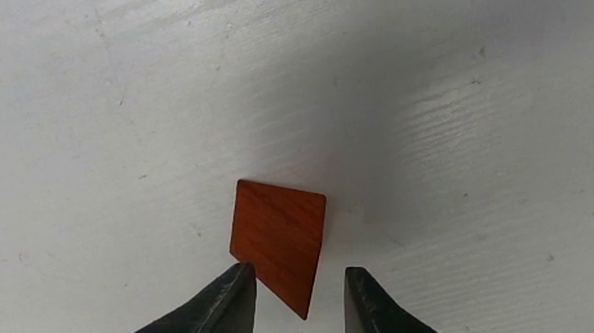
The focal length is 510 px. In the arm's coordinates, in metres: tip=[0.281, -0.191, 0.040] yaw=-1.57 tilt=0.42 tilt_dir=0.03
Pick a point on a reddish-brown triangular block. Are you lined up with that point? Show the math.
Reddish-brown triangular block: at (278, 222)
Going straight down, the gripper lands at: (301, 248)
Gap right in the image ≈ -0.008 m
Gap up in the image ≈ 0.009 m
Image right, in the arm's axes = (cos(yaw), sin(yaw)) = (cos(-1.57), sin(-1.57)) = (0.001, -1.000)
Image up, in the arm's axes = (-sin(yaw), cos(yaw)) = (1.000, 0.001)
Move = gap right × image right + gap up × image up = -0.008 × (0.001, -1.000) + 0.009 × (1.000, 0.001) = (0.009, 0.008) m
Goal = tip + move = (0.281, -0.191) + (0.009, 0.008) = (0.290, -0.183) m
Distance to move = √(0.009² + 0.008²) = 0.012 m
Lined up (within 0.02 m)? 0.012 < 0.02, so yes
